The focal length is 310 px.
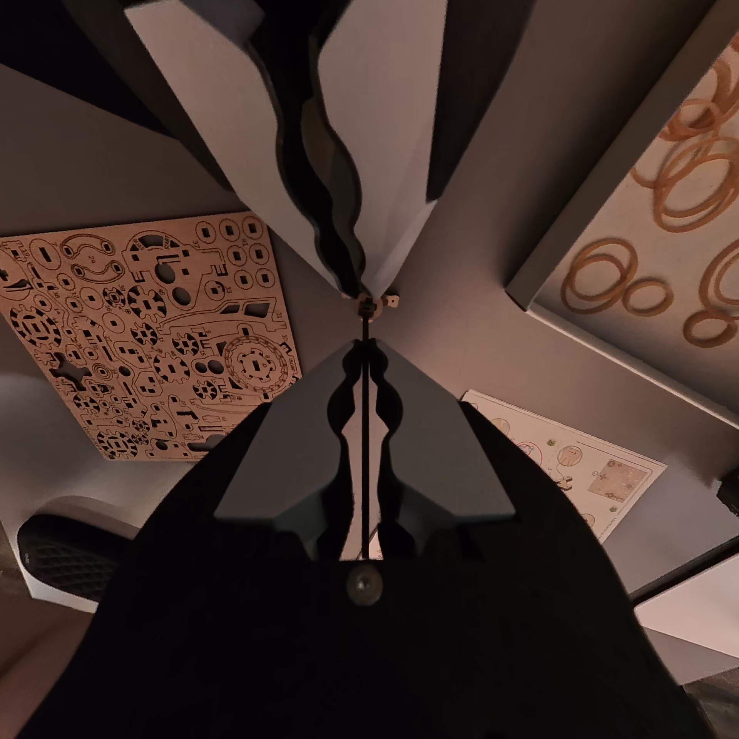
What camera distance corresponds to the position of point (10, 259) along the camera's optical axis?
172 mm

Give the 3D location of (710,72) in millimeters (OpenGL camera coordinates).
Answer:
(120, 105, -109)

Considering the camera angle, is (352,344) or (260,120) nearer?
(260,120)

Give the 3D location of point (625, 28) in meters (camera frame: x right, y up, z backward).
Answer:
(0.089, 0.118, -0.108)

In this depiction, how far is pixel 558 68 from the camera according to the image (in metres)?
0.115

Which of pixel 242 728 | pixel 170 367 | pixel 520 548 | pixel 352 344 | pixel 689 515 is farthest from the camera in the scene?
pixel 689 515

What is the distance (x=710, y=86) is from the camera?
0.111 meters

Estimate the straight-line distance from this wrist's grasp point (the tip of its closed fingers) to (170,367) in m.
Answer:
0.135

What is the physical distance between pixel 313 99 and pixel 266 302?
92mm

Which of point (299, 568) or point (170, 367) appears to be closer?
point (299, 568)

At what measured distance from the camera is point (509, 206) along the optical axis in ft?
0.452

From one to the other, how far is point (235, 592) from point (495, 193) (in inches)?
6.36

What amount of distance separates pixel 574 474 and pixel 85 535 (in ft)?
1.418

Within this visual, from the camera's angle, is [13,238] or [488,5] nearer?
[488,5]

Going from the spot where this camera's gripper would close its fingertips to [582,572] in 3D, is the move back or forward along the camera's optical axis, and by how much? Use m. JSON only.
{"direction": "back", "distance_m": 0.098}

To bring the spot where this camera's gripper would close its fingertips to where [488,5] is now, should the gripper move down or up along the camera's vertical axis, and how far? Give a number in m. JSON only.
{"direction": "up", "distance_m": 0.047}

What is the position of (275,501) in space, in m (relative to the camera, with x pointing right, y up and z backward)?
(-0.020, -0.029, -0.067)

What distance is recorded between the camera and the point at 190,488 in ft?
0.229

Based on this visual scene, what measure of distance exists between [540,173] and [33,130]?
22.7cm

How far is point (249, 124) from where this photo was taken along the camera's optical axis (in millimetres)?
76

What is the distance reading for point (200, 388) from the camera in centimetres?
20.5

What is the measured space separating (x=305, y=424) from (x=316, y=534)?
0.091 feet

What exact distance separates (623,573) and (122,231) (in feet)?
1.407

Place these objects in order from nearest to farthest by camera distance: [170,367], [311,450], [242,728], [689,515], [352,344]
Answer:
[242,728] < [311,450] < [352,344] < [170,367] < [689,515]

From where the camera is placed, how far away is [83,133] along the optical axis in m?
0.140

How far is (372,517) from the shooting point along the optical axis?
25.9cm

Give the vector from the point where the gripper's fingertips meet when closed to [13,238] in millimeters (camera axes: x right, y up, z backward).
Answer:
(-189, 57, -13)
